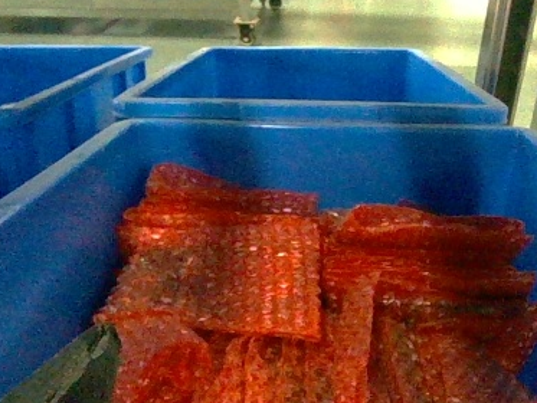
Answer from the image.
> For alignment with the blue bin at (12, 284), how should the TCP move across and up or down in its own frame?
Left: 0.157m / down: 0.110m.
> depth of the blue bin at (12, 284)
0.293m.
